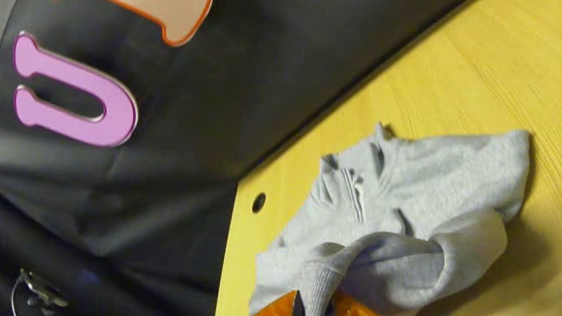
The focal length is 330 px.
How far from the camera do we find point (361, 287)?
0.145 meters

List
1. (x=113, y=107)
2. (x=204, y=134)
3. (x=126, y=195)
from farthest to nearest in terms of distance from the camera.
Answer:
1. (x=126, y=195)
2. (x=204, y=134)
3. (x=113, y=107)

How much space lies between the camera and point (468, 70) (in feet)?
1.335

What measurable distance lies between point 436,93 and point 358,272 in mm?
405

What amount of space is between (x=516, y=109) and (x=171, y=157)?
65.4cm

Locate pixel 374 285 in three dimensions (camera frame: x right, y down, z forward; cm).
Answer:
(4.7, 7.5, 14.6)

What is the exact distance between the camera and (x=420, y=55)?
51.5 centimetres

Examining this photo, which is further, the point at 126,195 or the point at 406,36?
the point at 126,195

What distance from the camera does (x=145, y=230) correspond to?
35.30 inches

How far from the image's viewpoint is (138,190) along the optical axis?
768mm

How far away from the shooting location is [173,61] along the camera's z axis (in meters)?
0.501

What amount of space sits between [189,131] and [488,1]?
64.2cm

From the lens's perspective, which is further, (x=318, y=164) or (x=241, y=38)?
(x=318, y=164)

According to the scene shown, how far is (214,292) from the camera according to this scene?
3.434ft

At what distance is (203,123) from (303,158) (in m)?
0.228

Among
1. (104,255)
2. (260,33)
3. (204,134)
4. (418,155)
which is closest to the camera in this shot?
(418,155)

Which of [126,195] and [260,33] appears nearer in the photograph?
[260,33]

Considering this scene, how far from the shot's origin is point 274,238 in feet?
2.032

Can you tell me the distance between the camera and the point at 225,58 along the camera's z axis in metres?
0.507

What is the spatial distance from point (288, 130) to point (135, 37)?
0.371 meters

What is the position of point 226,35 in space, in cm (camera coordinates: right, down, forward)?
(-9.0, -22.3, 47.3)

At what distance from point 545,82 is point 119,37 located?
63.5 centimetres

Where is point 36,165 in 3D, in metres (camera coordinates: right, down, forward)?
(-0.660, 0.023, 0.668)
